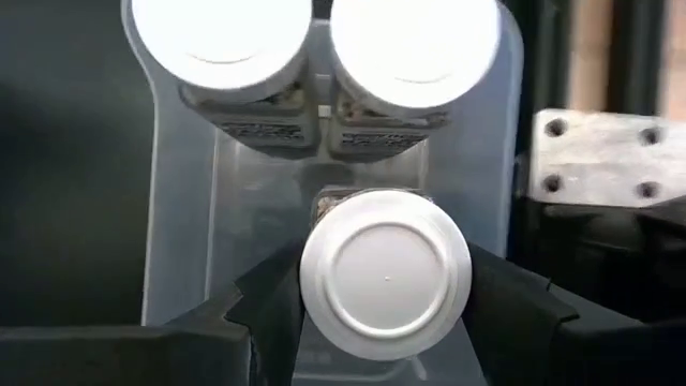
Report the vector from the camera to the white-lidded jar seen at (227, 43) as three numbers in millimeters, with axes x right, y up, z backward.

[-31, 39, -88]

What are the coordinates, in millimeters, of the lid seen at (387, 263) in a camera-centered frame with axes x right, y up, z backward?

[10, -17, -88]

